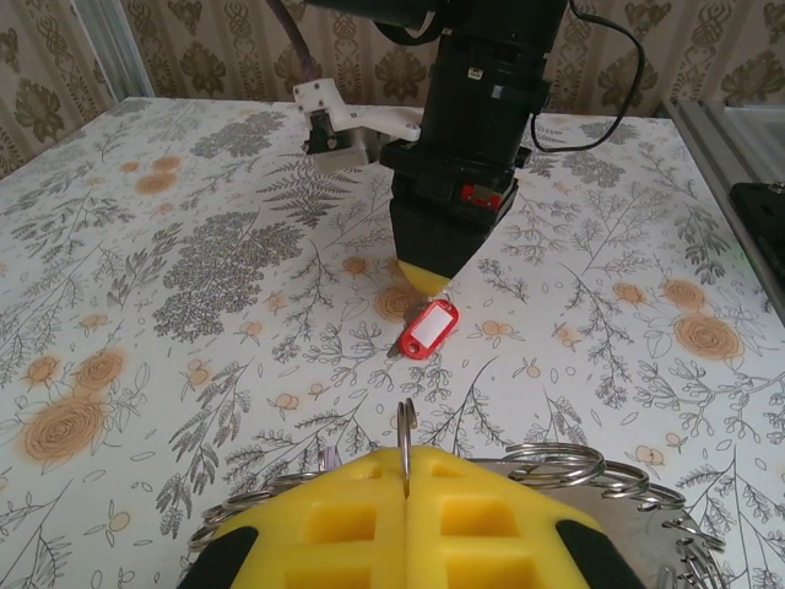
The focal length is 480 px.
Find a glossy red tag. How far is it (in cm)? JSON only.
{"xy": [423, 336], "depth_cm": 30.3}
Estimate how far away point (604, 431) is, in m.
0.263
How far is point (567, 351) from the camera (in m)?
0.305
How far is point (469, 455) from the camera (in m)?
0.255
